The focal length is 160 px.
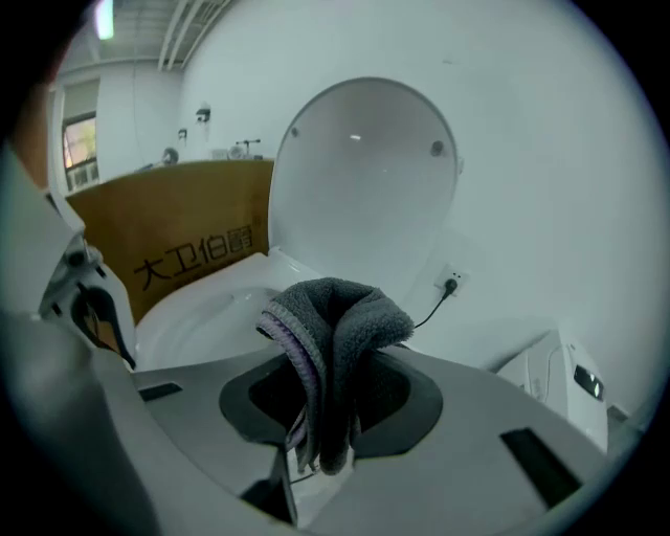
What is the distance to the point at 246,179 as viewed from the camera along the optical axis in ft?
1.194

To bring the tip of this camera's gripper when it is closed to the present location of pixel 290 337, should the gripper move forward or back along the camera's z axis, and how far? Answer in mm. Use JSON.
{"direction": "back", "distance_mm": 35}

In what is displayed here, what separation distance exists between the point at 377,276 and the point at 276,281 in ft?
0.699

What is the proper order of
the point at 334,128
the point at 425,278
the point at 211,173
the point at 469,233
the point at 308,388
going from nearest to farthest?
1. the point at 308,388
2. the point at 334,128
3. the point at 211,173
4. the point at 469,233
5. the point at 425,278

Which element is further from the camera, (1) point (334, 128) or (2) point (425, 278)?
(2) point (425, 278)

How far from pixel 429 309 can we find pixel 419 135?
19.35 inches

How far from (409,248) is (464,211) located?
10.96 inches

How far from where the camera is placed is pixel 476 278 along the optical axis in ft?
1.190

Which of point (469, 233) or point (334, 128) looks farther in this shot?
point (469, 233)

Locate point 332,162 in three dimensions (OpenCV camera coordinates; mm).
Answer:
(-7, -184, 256)

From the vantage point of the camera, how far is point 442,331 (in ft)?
1.541

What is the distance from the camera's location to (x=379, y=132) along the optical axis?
7.80 inches

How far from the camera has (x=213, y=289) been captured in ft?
0.925

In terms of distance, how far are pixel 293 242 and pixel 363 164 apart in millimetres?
222

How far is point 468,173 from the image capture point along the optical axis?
0.292 meters

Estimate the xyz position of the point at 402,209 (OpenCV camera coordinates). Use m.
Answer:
(0.097, -0.080, 0.213)

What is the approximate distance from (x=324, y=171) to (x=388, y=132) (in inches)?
5.18

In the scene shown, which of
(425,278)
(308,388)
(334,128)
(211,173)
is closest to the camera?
(308,388)

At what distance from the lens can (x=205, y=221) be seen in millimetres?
326

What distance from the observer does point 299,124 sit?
251 millimetres

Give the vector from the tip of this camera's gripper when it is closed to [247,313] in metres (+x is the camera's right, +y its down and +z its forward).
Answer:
(-0.219, 0.072, 0.256)

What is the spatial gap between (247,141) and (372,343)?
3.019 ft

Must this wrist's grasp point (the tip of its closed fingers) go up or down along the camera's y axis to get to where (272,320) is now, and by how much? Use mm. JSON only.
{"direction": "up", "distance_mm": 25}

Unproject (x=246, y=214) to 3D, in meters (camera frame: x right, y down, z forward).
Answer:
(-0.264, -0.149, 0.417)

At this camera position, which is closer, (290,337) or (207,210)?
(290,337)

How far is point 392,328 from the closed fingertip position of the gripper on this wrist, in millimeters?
51

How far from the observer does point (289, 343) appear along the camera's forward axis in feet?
0.231
